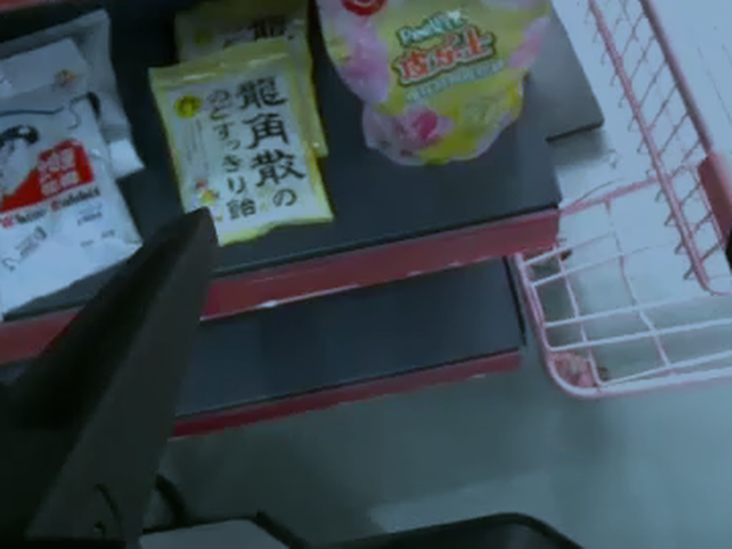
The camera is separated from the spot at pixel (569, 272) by 96.9 cm.
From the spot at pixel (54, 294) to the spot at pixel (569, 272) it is 67.7 cm.
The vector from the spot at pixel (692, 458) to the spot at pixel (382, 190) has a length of 71.6 cm.
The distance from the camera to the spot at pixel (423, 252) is 61.1 cm.
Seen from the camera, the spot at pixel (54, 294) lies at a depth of 61.1 cm.
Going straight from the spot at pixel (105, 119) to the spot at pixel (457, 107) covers 32.7 cm.
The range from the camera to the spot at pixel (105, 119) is 63.2 cm.
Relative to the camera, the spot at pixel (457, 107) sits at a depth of 54.5 cm.
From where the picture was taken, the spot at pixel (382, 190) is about 61.4 cm away.
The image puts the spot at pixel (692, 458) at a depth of 99.8 cm.
